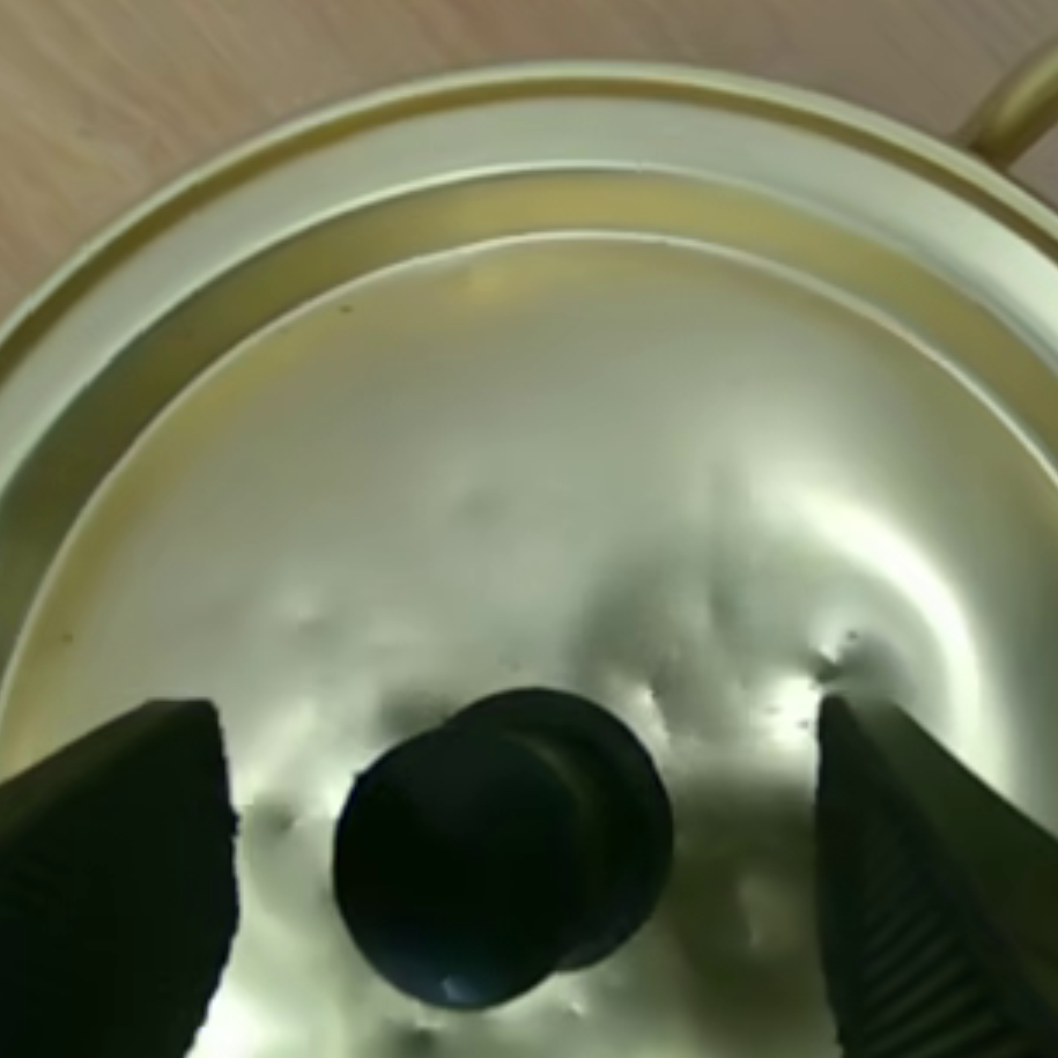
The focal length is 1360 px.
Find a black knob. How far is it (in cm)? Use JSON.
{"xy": [504, 837], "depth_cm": 11.6}
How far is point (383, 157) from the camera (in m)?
0.158
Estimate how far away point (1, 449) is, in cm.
15.9
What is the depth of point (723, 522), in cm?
14.6
